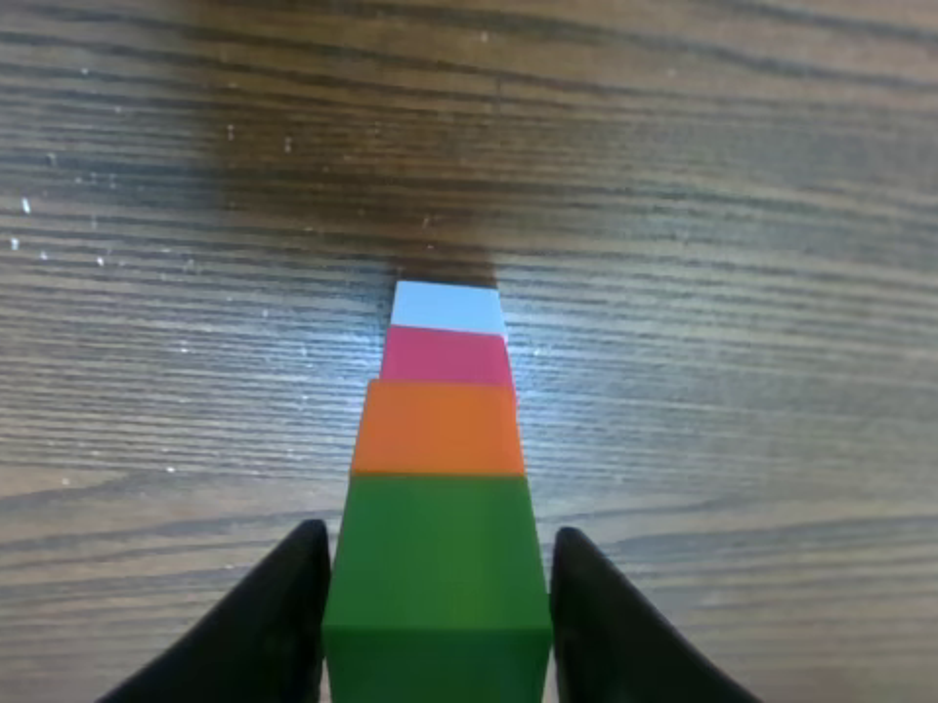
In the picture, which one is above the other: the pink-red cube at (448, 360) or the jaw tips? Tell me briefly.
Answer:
The pink-red cube at (448, 360) appears above the jaw tips in the picture.
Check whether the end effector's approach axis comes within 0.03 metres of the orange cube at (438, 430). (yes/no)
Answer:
yes
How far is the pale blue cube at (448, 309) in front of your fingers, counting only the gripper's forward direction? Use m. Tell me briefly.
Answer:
The pale blue cube at (448, 309): 0.062 metres.
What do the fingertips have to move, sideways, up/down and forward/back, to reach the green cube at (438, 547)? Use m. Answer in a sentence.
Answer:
The green cube at (438, 547) is 0.000 metres right, 0.014 metres up and 0.013 metres back.
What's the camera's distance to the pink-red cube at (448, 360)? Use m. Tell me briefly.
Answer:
Roughly 0.120 metres.
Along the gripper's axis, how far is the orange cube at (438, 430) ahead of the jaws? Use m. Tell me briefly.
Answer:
The orange cube at (438, 430): 0.010 metres.
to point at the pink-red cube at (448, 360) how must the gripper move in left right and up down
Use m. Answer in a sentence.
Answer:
Go 0.002 metres right and 0.017 metres up.
